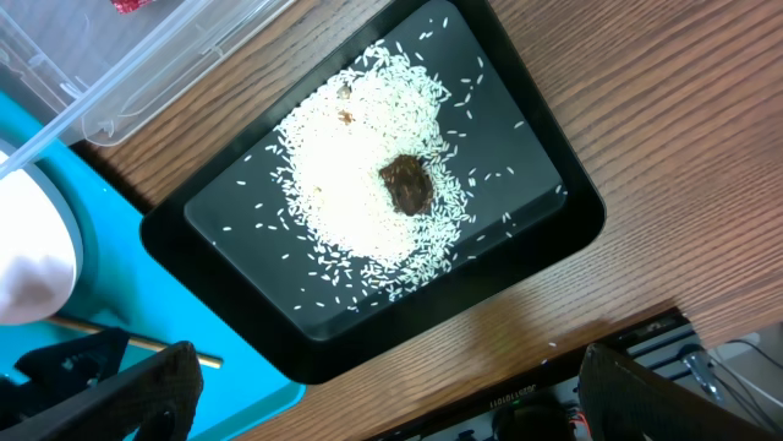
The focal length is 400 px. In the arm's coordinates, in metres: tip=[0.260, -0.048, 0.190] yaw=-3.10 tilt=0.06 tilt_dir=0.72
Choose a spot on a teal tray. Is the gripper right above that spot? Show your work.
Teal tray: pixel (129, 295)
Spot straight below the gripper: (403, 139)
Error right in the image: about -0.241 m
Error up in the image: about -0.144 m
Image right, in the arm's axes = (cos(yaw), sin(yaw)) = (cos(-3.10), sin(-3.10)) = (-0.999, -0.042)
Image up, in the arm's axes = (-sin(yaw), cos(yaw)) = (0.042, -0.999)
Move = error right * image right + error up * image up = -0.241 * (-0.999, -0.042) + (-0.144) * (0.042, -0.999) = (0.235, 0.154) m
Goal = tip + move = (0.260, -0.048) + (0.235, 0.154) = (0.495, 0.106) m
Distance to move = sqrt(0.235^2 + 0.154^2) = 0.281 m
Lined up (within 0.02 m)? 0.281 >= 0.02, so no
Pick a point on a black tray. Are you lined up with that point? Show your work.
Black tray: pixel (313, 341)
Spot straight below the gripper: (403, 139)
Error right in the image: about -0.078 m
Error up in the image: about -0.184 m
Image right, in the arm's axes = (cos(yaw), sin(yaw)) = (cos(-3.10), sin(-3.10)) = (-0.999, -0.042)
Image up, in the arm's axes = (-sin(yaw), cos(yaw)) = (0.042, -0.999)
Move = error right * image right + error up * image up = -0.078 * (-0.999, -0.042) + (-0.184) * (0.042, -0.999) = (0.070, 0.187) m
Goal = tip + move = (0.260, -0.048) + (0.070, 0.187) = (0.330, 0.139) m
Distance to move = sqrt(0.070^2 + 0.187^2) = 0.200 m
Lined up (within 0.02 m)? 0.200 >= 0.02, so no
